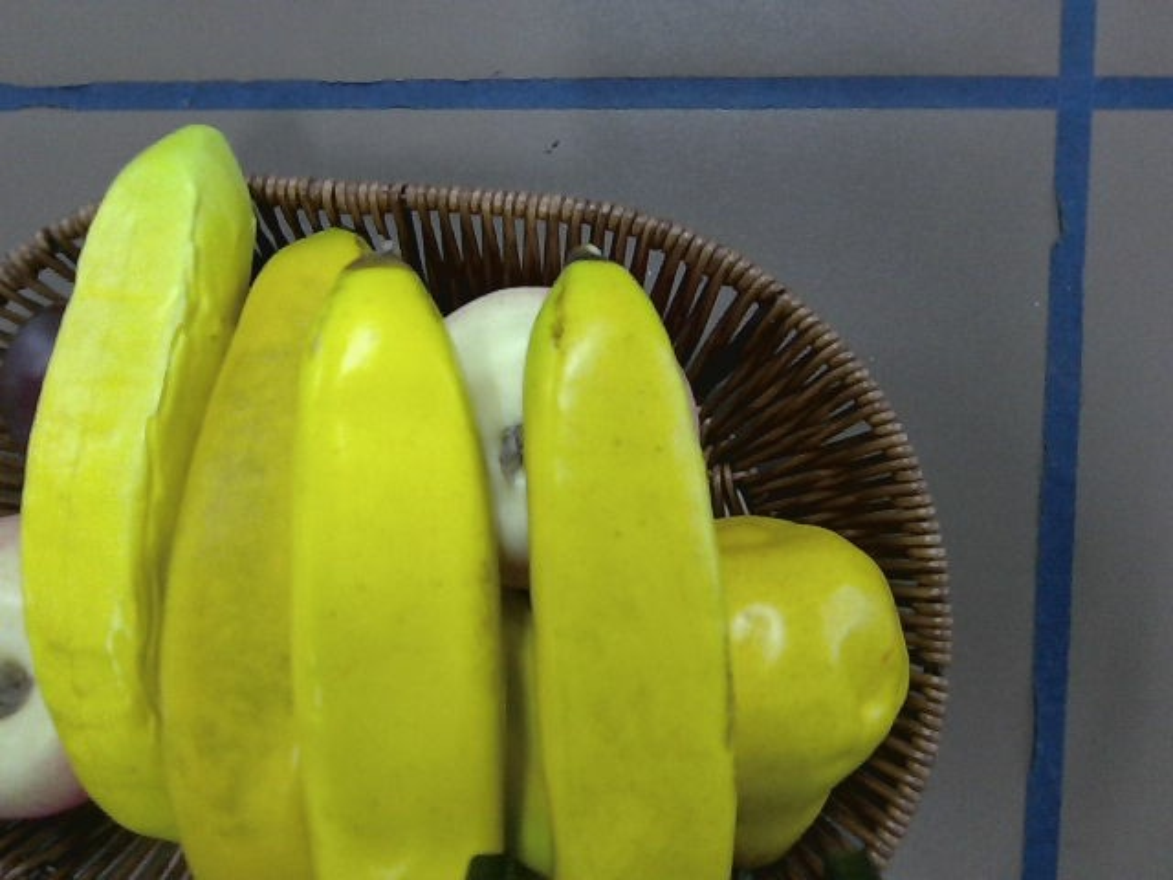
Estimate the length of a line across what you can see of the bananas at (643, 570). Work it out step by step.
Real size ≈ 3.6 cm
Endpoints: (530, 575), (719, 567)
Apparent size = sqrt((719 - 530)^2 + (575 - 567)^2) = 189 px
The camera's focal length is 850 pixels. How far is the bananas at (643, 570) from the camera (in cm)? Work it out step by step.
Distance = focal length * real size / apparent size = 850 * 3.6 / 189 = 16.2 cm
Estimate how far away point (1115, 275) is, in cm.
25.3
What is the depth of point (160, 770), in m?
0.19
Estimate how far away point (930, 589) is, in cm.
21.7
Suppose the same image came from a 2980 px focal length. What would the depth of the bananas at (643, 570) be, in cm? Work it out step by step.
Distance = focal length * real size / apparent size = 2980 * 3.6 / 189 = 56.8 cm
